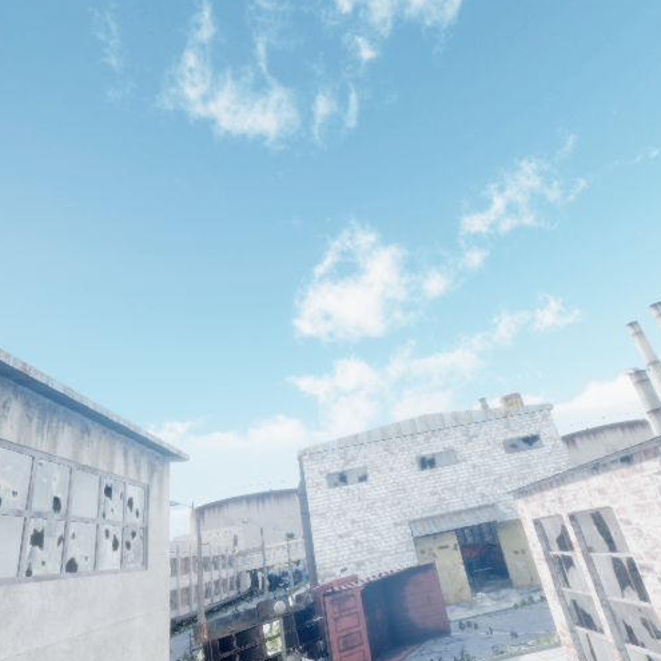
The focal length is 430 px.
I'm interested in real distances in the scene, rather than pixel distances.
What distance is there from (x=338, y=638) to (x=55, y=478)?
34.7 ft

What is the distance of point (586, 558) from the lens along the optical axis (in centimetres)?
812

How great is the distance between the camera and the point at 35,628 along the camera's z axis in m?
6.92

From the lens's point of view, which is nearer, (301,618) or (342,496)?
(301,618)

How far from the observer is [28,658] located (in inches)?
263

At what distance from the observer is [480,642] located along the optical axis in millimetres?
16862

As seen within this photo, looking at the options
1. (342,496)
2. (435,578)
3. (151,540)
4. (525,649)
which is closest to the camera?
(151,540)

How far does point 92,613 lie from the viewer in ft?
27.5

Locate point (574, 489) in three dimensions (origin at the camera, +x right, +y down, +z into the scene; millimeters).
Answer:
(4904, 3212, 8101)

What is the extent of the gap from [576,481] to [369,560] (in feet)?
73.6

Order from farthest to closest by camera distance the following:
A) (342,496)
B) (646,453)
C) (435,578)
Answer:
1. (342,496)
2. (435,578)
3. (646,453)

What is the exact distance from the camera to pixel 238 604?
65.5 m

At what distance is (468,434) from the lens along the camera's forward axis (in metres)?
30.2

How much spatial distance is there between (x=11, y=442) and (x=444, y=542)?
25531 millimetres

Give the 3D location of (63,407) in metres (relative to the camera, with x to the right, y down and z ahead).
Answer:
(-5.22, 1.58, 8.74)

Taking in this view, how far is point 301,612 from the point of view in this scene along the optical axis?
20.9m

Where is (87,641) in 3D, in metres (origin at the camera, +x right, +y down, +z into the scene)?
(-4.51, 5.87, 8.07)

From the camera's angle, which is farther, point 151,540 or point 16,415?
point 151,540

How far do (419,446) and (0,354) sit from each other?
2716cm

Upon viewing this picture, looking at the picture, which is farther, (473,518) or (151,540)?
(473,518)

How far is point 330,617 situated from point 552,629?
31.4 feet

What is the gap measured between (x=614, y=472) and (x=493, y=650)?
12.1m

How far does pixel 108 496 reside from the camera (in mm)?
12874
